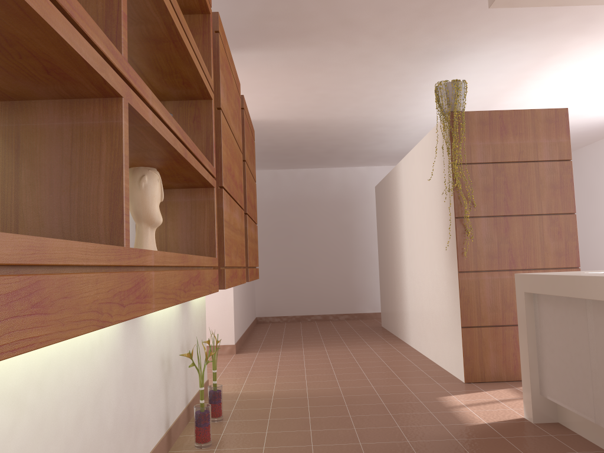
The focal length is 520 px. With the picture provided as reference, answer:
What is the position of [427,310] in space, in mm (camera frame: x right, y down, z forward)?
(1149, 771, 4796)

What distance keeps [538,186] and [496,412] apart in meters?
1.74

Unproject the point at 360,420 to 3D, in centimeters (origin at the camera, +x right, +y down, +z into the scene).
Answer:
(33, 110, 296)

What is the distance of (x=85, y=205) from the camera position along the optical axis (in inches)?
35.8

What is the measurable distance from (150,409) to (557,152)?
3.32 metres

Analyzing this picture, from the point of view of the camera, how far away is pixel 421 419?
2942mm

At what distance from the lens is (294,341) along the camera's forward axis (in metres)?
6.20

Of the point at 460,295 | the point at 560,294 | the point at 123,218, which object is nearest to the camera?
the point at 123,218

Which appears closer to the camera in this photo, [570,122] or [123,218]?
[123,218]

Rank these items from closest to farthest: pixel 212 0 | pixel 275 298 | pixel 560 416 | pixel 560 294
1. pixel 560 294
2. pixel 560 416
3. pixel 212 0
4. pixel 275 298

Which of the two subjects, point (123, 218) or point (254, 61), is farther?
point (254, 61)

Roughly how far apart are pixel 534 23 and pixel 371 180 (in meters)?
5.10

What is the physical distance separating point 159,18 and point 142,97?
400mm

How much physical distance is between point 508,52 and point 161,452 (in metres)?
3.71

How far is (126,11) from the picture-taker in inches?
37.9

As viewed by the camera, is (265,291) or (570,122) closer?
(570,122)

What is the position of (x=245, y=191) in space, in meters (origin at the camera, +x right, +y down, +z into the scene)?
(-0.36, -0.22, 3.32)

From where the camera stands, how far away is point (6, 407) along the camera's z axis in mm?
1180

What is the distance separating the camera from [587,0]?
3.03 meters

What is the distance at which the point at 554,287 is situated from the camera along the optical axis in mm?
2512

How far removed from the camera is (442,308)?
4289 millimetres

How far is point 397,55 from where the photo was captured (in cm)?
409

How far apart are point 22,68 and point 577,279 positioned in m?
2.28
